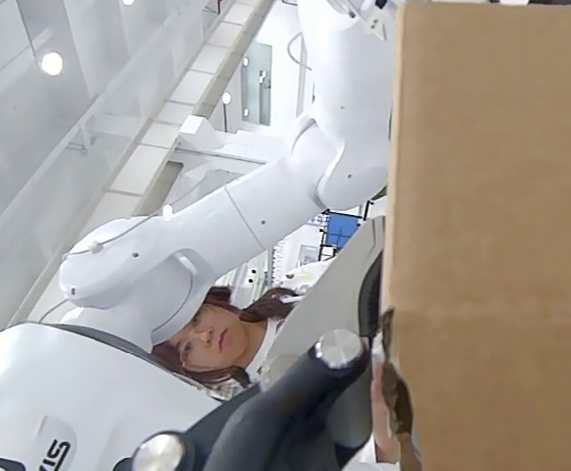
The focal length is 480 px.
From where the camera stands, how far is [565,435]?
51 millimetres

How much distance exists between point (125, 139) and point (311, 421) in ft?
21.46

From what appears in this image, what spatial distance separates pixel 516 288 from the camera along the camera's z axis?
59mm

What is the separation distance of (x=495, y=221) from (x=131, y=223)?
545 millimetres

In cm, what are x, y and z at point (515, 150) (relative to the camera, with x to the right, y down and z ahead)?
(3.8, -1.5, 7.3)

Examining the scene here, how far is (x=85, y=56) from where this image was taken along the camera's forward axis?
5.63 metres

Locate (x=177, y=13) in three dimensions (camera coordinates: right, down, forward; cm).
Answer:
(-142.4, -295.1, 661.0)

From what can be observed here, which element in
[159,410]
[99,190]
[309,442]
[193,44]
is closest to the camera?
[309,442]

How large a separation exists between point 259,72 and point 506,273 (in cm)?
686.3

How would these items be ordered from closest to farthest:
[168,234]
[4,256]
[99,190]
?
[168,234]
[4,256]
[99,190]

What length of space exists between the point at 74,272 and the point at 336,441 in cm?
52.0

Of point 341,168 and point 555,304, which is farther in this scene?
point 341,168

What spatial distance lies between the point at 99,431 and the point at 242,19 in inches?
276.36

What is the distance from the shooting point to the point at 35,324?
1.632 ft

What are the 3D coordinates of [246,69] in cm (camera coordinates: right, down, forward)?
(-53.5, -224.8, 657.0)

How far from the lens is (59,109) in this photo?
5504 millimetres

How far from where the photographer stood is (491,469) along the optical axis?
0.05 meters

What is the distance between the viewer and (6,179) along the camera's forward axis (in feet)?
17.05

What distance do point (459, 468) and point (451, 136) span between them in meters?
0.05

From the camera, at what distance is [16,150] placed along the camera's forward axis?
17.147 ft

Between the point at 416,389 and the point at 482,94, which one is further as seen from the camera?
the point at 482,94

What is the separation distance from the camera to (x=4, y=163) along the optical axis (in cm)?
512.6
